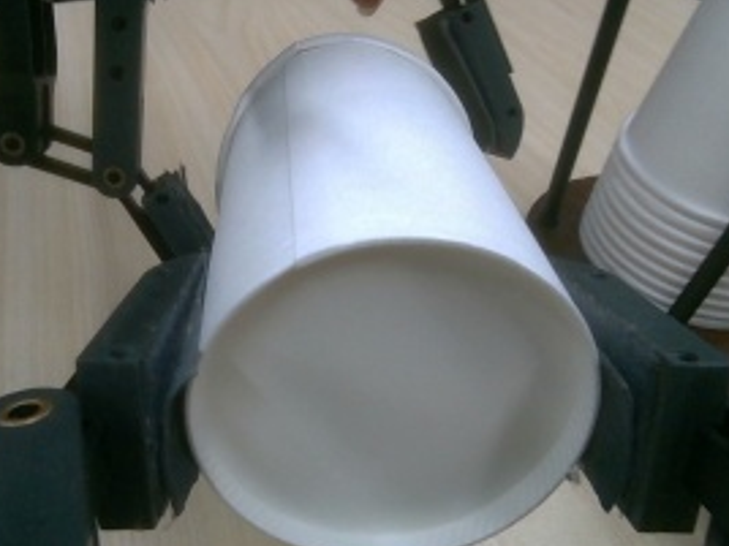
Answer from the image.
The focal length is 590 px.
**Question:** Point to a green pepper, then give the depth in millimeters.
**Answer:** I can't see the green pepper here.

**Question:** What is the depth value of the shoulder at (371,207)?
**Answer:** I can't see the shoulder here.

**Question:** Find any cup. Give the pixel, then the depth in millimeters.
**Answer:** (382,338), 65 mm

